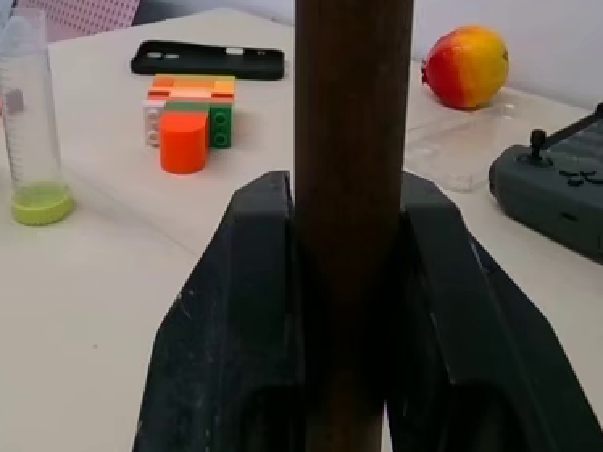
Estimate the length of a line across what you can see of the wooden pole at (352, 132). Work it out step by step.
True size ≈ 1.2 cm
Endpoints: (295, 132), (403, 132)
Size in the image = 403 − 295 = 108 px
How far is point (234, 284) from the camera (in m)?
0.07
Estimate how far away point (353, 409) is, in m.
0.08
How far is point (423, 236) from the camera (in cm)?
7.3
